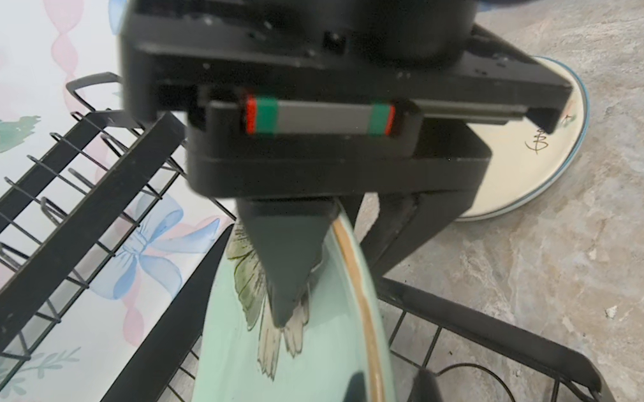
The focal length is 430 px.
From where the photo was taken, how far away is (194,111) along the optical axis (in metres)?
0.081

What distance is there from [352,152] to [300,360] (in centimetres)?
8.1

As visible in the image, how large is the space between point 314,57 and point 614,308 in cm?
29.2

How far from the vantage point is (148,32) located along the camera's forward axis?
78 millimetres

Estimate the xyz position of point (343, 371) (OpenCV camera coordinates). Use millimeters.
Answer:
(7, 42, 121)

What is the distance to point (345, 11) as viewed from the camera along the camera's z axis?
0.083m

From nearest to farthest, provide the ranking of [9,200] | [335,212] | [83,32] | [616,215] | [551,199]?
[335,212], [616,215], [551,199], [9,200], [83,32]

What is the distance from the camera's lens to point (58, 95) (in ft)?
1.861

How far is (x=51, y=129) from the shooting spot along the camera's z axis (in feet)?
1.862

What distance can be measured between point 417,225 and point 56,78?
0.584 metres

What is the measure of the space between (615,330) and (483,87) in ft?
0.841

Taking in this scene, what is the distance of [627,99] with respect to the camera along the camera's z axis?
0.347m

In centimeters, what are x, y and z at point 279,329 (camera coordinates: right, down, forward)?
(-1.3, 4.2, 16.2)

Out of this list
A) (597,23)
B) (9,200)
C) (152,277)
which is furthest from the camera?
(152,277)

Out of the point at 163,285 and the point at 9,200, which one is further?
the point at 163,285

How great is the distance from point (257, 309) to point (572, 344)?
220mm

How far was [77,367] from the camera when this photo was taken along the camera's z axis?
0.611 m

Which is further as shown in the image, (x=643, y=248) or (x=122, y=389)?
(x=122, y=389)

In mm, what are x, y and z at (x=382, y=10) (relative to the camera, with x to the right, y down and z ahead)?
(12, -36, 82)

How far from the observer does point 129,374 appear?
47.4 cm

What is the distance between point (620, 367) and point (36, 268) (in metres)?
0.326

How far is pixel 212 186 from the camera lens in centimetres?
8.6

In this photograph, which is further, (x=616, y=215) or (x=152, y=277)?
(x=152, y=277)
